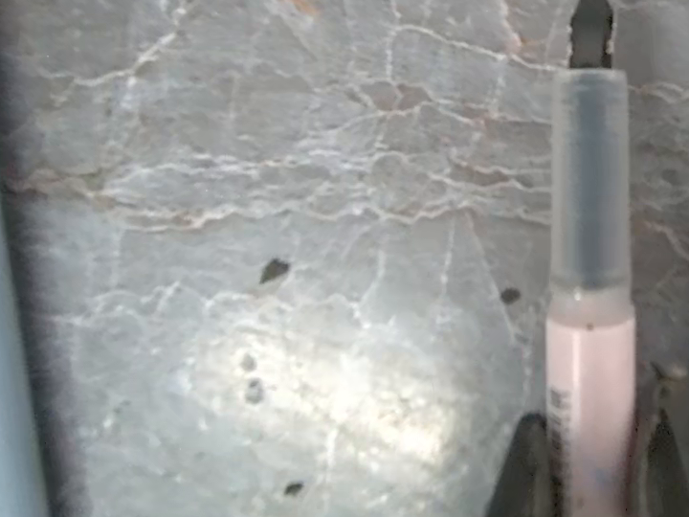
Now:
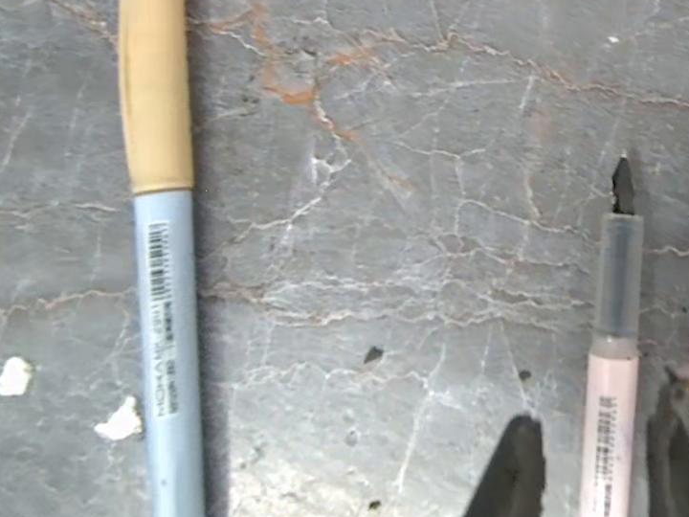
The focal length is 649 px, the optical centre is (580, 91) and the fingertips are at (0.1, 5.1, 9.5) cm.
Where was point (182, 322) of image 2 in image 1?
out of view
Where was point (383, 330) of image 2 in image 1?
[287, 233]
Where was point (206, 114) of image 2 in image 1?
out of view
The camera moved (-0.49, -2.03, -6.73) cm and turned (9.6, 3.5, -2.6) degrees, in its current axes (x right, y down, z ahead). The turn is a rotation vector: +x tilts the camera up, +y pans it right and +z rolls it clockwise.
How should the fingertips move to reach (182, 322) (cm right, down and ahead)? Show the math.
Same point in image 1: out of view, so can't triangulate
Depth by eye ~ 15.6 cm
Right of the camera ~ -9.6 cm
Down from the camera ~ 5.2 cm
Offset = (right, down, depth) - fingertips = (-9.6, 5.2, 15.6) - (0.1, 5.1, 9.5) = (-9.7, 0.1, 6.1) cm
Between the fingers? no
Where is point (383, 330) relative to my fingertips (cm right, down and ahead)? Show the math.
Same point in image 1: (287, 233)
Lens distortion: small
Without the rotation = (287, 233) rotated by (-9.6, -3.5, 2.6) degrees = (211, 343)
Parallax in x = 211 - 383 = -172 px
Pixels from centre = 211 - 580 = -369 px
Depth = (focal length * move right - pixels from centre * move ahead) / parallax = (649 * (-0.49) - (-369) * (-6.73)) / (-172) = (-318.01 - 2483.37) / (-172) = -2801.38 / (-172) = 16.3 cm
Right of the camera ~ -5.0 cm
Down from the camera ~ 5.6 cm
Offset = (right, down, depth) - fingertips = (-5.0, 5.6, 16.3) - (0.1, 5.1, 9.5) = (-5.1, 0.5, 6.8) cm
Between the fingers? no
